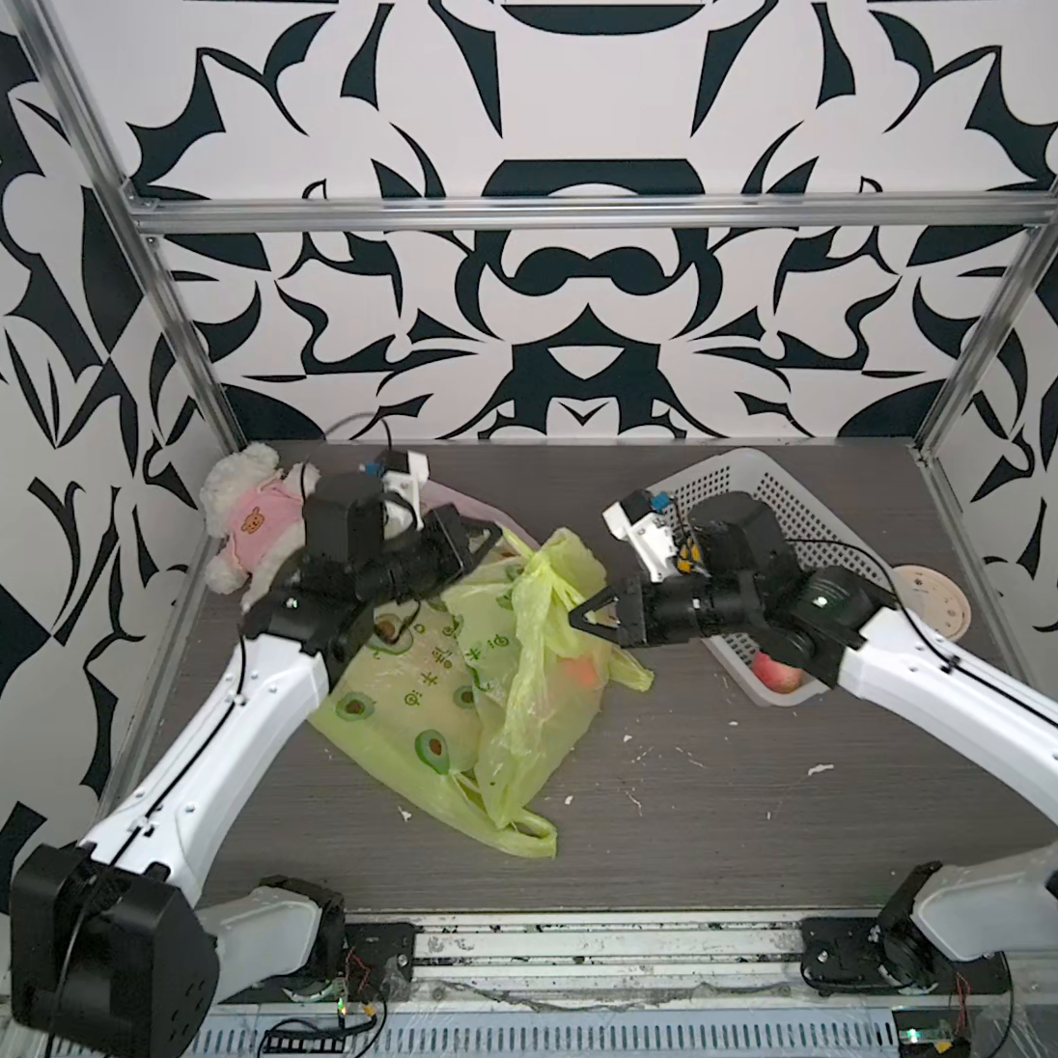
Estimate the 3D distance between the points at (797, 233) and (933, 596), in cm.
53.2
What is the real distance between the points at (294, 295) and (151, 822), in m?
0.82
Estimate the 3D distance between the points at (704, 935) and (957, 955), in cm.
24.7
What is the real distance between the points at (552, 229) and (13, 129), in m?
0.61
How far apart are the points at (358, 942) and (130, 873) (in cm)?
42.5
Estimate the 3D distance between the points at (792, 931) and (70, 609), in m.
0.89
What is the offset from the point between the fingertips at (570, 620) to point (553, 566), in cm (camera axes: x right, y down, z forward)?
-1.7, -5.2, 2.1
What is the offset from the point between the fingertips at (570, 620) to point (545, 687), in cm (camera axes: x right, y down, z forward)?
-2.5, 6.5, -1.0
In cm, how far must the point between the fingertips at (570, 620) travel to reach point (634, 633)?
10.4
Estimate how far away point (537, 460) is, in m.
1.26
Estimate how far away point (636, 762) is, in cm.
89.0
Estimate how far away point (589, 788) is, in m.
0.87
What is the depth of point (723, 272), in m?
1.04
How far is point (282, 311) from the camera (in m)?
1.07
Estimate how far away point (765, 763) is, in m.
0.89
